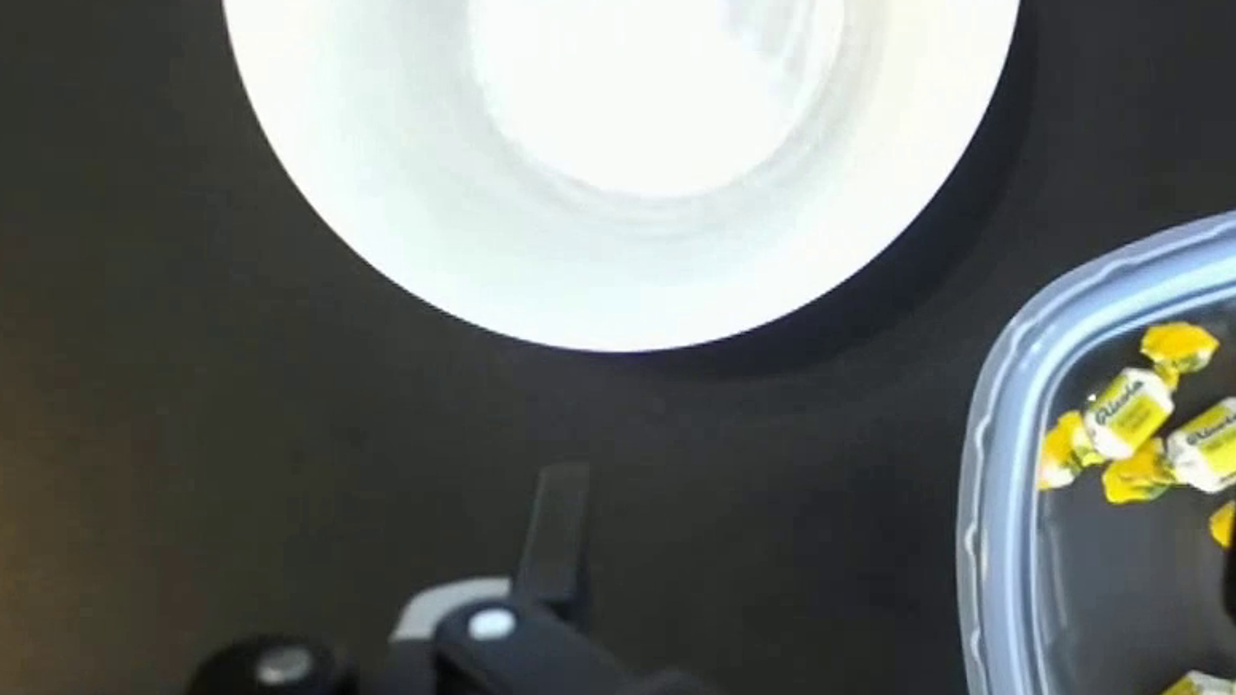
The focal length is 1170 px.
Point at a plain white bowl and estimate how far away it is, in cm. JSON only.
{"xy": [623, 45], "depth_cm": 30.2}
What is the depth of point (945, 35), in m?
0.24
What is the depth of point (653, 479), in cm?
32.0
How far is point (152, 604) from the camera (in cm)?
34.2
